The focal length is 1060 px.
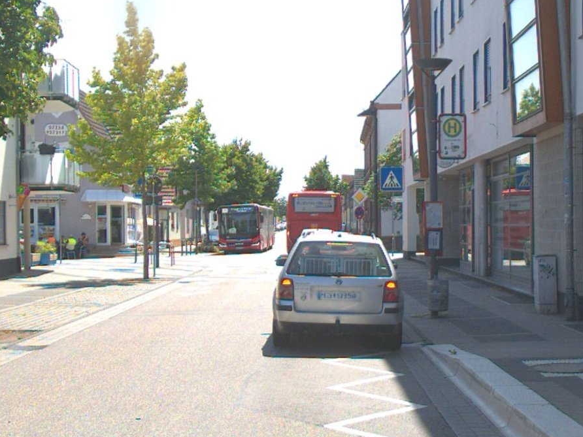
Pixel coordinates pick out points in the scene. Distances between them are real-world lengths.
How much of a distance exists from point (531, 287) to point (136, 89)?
16.1 m

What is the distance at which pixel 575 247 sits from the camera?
17053 millimetres

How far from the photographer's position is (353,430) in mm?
8011

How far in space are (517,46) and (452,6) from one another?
1283 cm

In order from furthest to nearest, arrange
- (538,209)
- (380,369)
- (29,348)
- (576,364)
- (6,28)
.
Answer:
1. (538,209)
2. (6,28)
3. (29,348)
4. (380,369)
5. (576,364)

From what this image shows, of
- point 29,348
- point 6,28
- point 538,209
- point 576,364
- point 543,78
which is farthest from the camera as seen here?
point 538,209

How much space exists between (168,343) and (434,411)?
6.06m

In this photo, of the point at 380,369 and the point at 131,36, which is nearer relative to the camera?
the point at 380,369

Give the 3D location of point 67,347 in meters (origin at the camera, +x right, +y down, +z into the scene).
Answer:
(-3.01, 1.65, 14.30)

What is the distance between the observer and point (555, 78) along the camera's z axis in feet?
56.4

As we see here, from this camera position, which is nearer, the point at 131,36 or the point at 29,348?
the point at 29,348

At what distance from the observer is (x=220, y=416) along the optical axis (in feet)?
28.4

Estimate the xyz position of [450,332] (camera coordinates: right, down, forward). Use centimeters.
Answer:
(235, 161, 1544)

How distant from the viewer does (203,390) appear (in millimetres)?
10073

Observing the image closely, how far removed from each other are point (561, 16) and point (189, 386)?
384 inches

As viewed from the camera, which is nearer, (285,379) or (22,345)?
(285,379)

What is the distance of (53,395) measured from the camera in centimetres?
994

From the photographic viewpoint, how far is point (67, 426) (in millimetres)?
8376

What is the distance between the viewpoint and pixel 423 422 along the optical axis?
8416 mm

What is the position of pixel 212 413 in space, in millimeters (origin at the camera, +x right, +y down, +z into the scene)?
(-664, 1561, 8876)

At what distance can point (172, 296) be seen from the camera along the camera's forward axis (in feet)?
80.4

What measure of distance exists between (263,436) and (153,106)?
26298mm

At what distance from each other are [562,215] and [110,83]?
19273 mm
